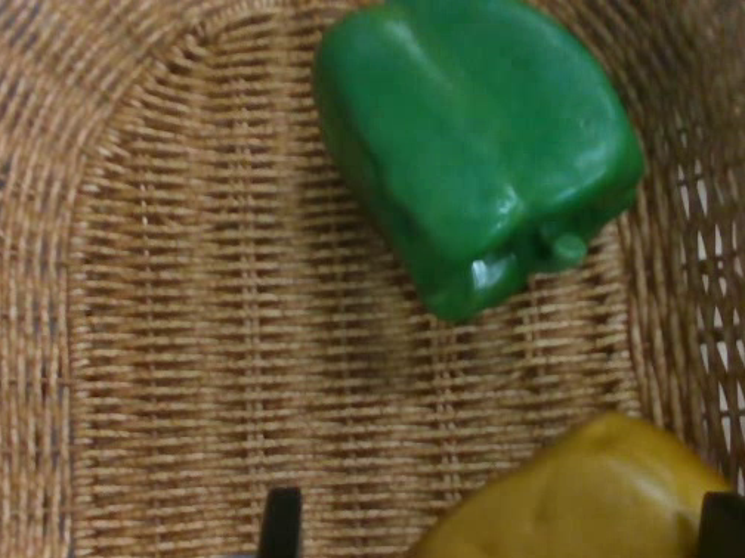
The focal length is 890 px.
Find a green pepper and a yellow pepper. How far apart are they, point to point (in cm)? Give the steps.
Green pepper: at (479, 140), depth ~ 19.8 cm
Yellow pepper: at (568, 545), depth ~ 19.0 cm
Difference in the image plane ~ 8.9 cm
Depth difference = 19.8 - 19.0 = 0.8 cm
Total distance = sqrt(difference in the image plane**2 + depth difference**2) = sqrt(8.9**2 + 0.8**2) = 8.9 cm
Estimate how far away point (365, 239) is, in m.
0.263
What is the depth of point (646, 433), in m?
0.200
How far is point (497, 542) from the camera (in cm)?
19.5
